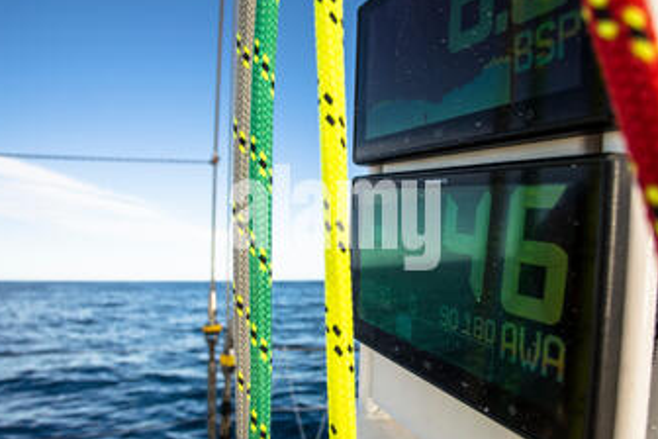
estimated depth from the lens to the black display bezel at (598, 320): 26 cm.
